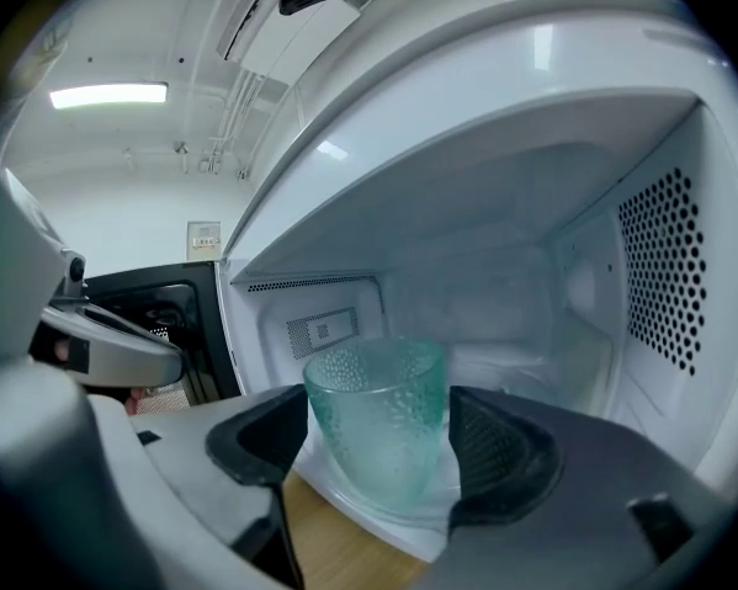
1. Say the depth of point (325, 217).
64mm
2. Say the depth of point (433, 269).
302mm
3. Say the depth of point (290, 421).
68mm
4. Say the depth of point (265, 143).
1759mm
